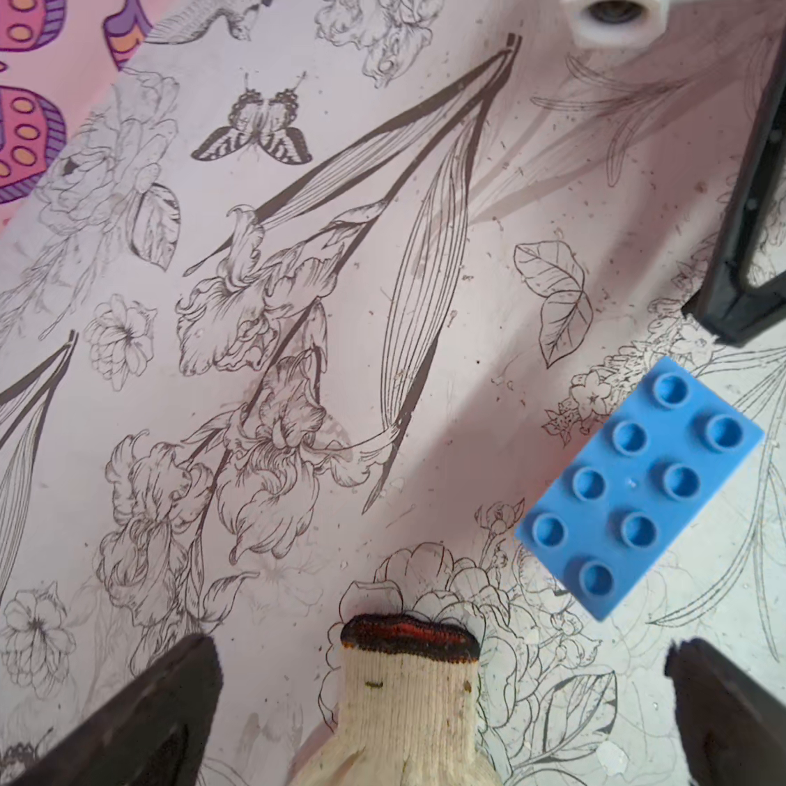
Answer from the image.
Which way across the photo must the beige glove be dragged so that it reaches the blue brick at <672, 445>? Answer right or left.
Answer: Right
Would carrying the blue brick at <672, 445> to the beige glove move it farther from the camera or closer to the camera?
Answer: Farther
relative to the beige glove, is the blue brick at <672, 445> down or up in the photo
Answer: Up
